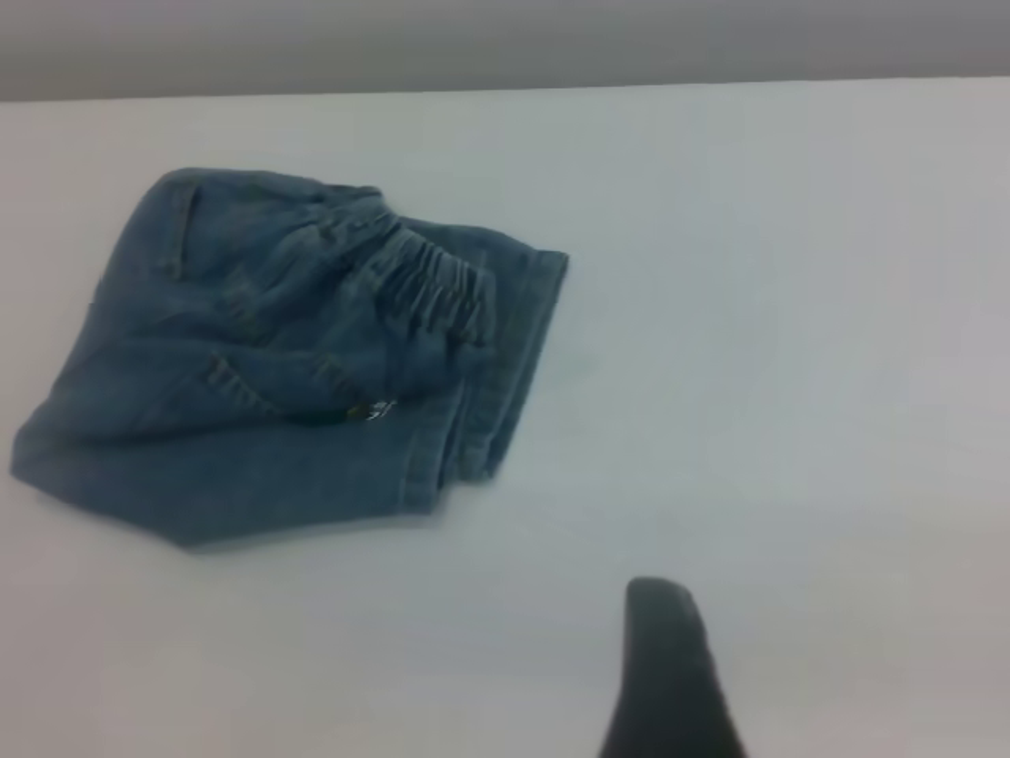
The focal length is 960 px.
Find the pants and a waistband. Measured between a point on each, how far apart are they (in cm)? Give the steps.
Pants: pixel (286, 363), depth ≈ 50.2 cm
Waistband: pixel (428, 285), depth ≈ 52.7 cm
Offset across the image ≈ 8.5 cm
Depth offset = 52.7 − 50.2 = 2.5 cm
Distance = √(offset across the image² + depth offset²) = √(8.5² + 2.5²) = 8.9 cm
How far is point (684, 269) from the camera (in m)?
0.58
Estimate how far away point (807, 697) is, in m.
0.41
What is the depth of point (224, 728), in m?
0.44
